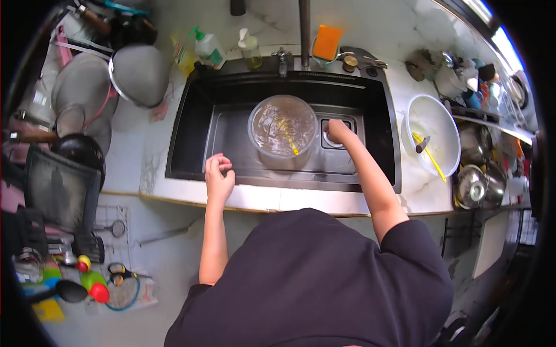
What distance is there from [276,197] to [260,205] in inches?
1.94

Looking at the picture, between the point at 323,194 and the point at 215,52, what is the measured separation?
58.2cm

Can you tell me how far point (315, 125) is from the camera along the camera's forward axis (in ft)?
1.952

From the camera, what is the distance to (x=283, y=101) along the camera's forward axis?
24.18 inches

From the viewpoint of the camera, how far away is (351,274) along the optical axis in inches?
6.43

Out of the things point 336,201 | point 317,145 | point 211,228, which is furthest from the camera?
point 317,145

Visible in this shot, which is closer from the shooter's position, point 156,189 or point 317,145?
point 156,189

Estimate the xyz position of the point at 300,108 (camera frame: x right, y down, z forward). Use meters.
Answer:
(0.101, -0.248, 0.607)

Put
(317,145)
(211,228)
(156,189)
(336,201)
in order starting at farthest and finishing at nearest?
(317,145)
(156,189)
(336,201)
(211,228)

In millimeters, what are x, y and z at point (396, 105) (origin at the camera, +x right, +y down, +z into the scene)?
(414, -236, 453)

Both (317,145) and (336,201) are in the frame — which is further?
(317,145)

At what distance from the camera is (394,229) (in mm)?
252

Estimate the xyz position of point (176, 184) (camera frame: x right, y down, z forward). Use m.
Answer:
(-0.311, 0.025, 0.519)

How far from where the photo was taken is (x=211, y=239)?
0.357 meters

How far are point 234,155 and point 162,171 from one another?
327mm

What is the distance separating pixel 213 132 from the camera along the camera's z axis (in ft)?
2.563

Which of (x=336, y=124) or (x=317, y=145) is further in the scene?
(x=317, y=145)

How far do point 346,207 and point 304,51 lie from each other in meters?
0.488

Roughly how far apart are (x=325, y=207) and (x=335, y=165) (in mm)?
325

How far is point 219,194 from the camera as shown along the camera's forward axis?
1.200 ft

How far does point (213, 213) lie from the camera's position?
1.197 feet

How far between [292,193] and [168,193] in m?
0.407

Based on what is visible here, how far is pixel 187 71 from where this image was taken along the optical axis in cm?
57.5
